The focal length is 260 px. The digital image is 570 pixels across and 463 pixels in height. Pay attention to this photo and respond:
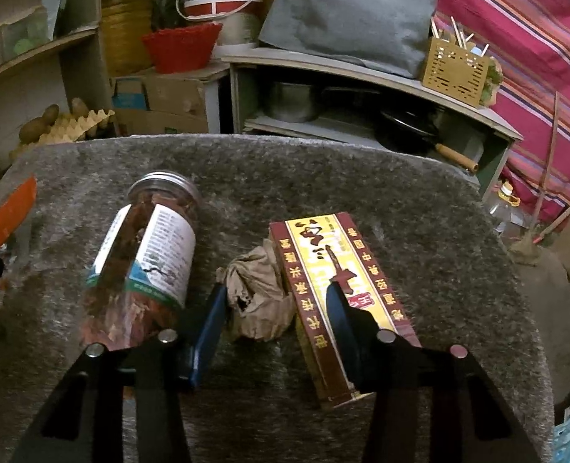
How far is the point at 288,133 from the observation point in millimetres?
666

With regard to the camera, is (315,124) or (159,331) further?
(315,124)

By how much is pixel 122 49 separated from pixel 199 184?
710mm

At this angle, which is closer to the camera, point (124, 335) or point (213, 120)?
point (124, 335)

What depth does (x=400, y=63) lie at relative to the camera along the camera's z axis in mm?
477

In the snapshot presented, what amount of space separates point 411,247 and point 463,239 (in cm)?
6.2

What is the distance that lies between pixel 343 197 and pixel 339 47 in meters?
0.537

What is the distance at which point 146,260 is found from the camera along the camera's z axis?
0.112 metres

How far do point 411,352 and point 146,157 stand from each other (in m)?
0.283

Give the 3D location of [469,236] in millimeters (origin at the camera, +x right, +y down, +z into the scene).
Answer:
(174, 6, 196)

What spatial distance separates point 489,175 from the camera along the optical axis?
0.509 metres

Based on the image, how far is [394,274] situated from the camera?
6.65 inches

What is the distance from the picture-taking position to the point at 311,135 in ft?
2.148

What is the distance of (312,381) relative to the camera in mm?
121

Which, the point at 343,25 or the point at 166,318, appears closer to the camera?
the point at 166,318

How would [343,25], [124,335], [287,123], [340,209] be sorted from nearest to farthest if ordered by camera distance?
[124,335]
[340,209]
[343,25]
[287,123]

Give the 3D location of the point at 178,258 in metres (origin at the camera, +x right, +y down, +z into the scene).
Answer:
(-0.057, 0.015, 0.130)

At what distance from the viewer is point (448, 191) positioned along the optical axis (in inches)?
9.41

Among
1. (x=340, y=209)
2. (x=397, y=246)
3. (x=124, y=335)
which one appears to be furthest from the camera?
(x=340, y=209)

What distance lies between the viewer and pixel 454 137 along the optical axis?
1.871 ft

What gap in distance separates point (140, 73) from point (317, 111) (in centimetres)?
53.8

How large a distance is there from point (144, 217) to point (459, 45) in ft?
2.190

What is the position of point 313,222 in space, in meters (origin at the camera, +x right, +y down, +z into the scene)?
(0.020, -0.006, 0.175)
